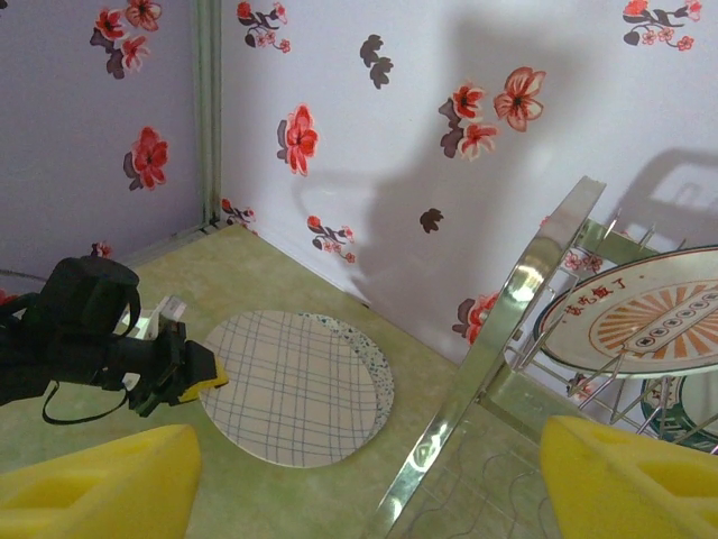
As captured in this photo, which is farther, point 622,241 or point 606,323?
point 622,241

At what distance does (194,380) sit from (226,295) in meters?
0.276

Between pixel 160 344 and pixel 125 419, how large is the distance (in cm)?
15.2

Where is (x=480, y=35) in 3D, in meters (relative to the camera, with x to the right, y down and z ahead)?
(0.138, -0.273, 0.505)

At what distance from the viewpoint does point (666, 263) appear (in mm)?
358

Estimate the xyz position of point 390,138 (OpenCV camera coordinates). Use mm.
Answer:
(42, -190, 629)

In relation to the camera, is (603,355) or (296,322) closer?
(603,355)

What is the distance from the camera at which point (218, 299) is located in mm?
737

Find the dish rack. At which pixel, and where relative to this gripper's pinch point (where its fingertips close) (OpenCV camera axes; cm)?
[532,281], offset (10.3, -3.0, 17.4)

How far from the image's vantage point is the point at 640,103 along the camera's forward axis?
17.48 inches

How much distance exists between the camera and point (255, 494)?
51.0cm

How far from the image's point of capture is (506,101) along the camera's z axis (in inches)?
20.42

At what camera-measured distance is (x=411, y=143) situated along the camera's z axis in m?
0.614

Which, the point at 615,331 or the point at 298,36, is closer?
the point at 615,331

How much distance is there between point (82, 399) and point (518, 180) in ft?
2.047

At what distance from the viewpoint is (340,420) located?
591 millimetres

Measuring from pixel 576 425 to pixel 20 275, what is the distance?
82.1 cm

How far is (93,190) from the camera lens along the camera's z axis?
717 mm
